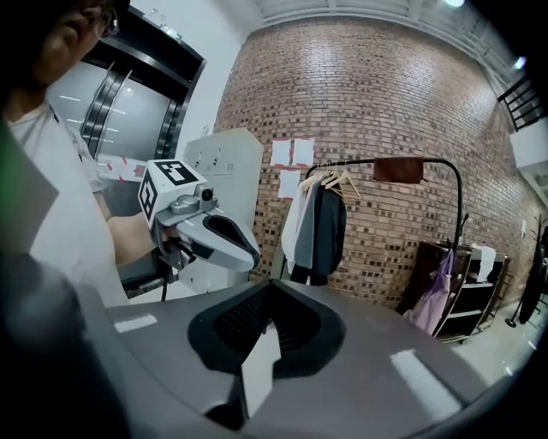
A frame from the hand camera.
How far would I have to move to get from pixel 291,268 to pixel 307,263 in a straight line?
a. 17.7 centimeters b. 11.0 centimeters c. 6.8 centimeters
a. 17.7 centimeters
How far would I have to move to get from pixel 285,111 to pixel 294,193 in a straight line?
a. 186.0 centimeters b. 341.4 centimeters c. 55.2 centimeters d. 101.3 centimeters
d. 101.3 centimeters
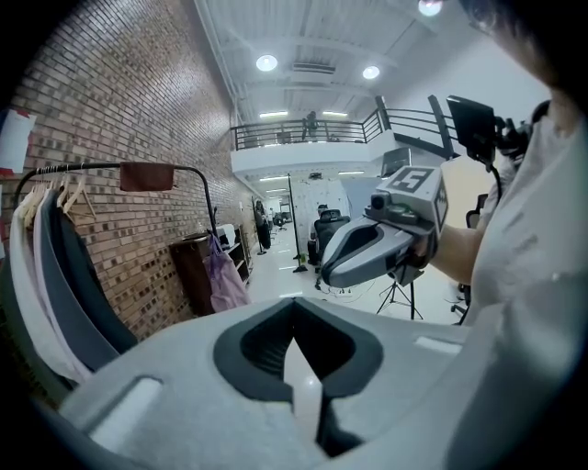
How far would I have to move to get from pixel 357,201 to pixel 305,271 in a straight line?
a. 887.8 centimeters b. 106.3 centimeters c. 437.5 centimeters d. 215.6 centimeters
d. 215.6 centimeters
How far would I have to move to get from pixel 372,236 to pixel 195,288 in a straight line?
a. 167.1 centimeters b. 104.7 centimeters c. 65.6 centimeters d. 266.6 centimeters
a. 167.1 centimeters
